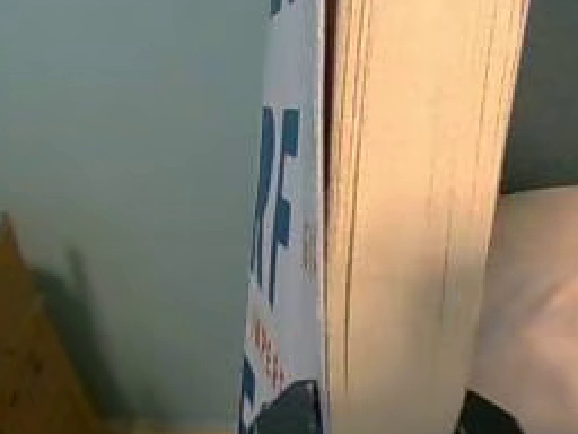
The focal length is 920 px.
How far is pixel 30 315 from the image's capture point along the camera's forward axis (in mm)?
683

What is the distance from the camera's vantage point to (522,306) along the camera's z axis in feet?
1.255

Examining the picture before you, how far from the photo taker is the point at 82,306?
2.592ft

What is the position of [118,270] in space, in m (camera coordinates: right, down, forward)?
(-0.139, 0.044, 0.755)

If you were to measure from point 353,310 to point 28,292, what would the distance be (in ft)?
2.053

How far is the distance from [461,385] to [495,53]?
0.098 ft

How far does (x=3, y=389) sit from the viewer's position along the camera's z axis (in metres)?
0.656

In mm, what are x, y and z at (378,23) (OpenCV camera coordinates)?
(8, -16, 81)

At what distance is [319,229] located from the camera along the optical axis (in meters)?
0.085

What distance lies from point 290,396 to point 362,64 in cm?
3.6

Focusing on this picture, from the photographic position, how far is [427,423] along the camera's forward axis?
0.276ft

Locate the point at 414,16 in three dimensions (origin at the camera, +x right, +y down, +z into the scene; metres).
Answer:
(0.011, -0.017, 0.081)

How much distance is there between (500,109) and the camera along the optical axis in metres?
0.082

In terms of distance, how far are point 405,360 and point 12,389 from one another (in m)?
0.632

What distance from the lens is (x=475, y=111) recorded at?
3.24 inches

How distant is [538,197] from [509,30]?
388mm

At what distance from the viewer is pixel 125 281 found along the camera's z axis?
2.506 ft
